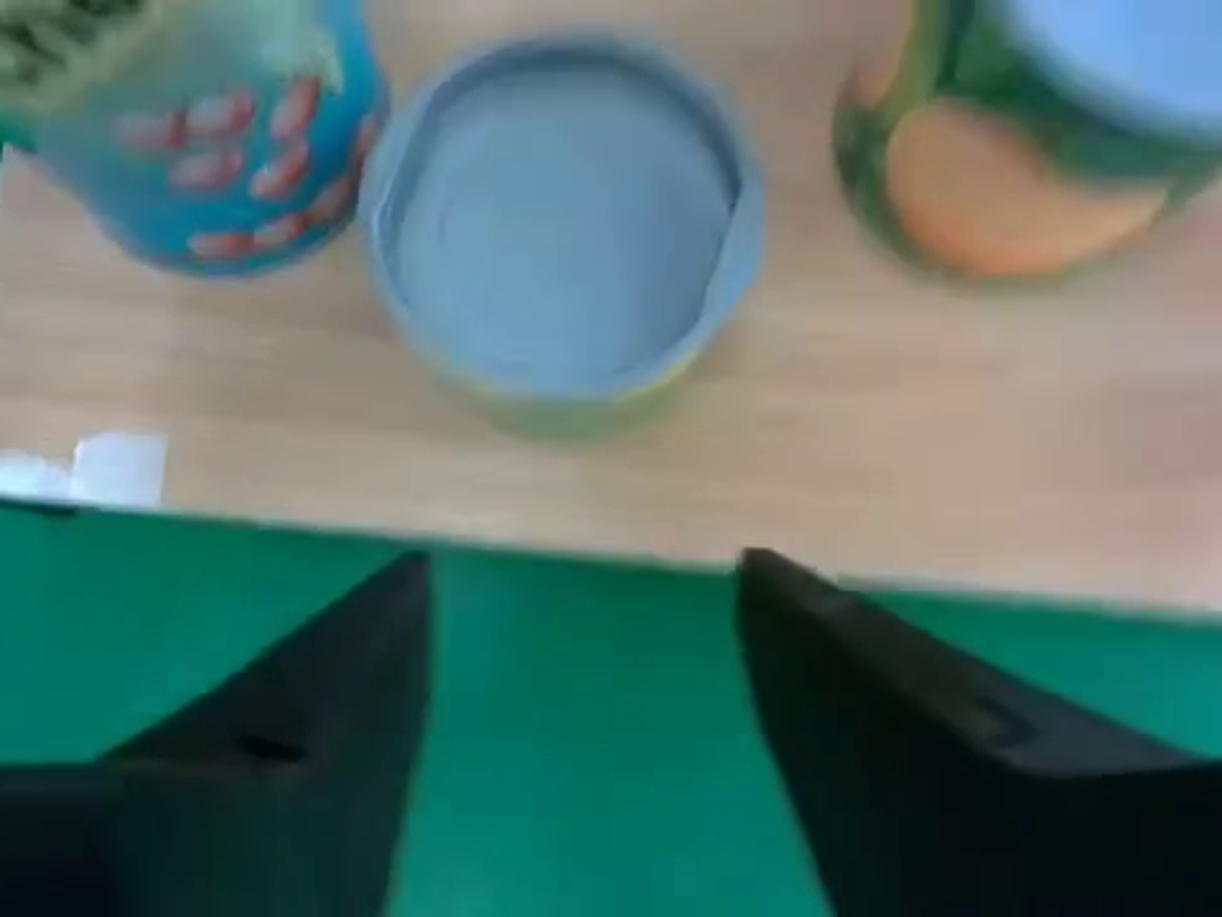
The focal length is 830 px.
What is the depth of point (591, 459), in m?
0.160
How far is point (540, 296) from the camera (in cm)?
14.0
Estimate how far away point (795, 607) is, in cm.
8.8
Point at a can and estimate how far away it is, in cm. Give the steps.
Location: (563, 205)
Edge pixels: (428, 358), (704, 82)
Size in the image = √((704 − 428)² + (358 − 82)²) = 390 px
True size ≈ 6.7 cm
Distance from the camera = focal length × true size ÷ size in the image = 830 × 6.7 ÷ 390 = 14.3 cm
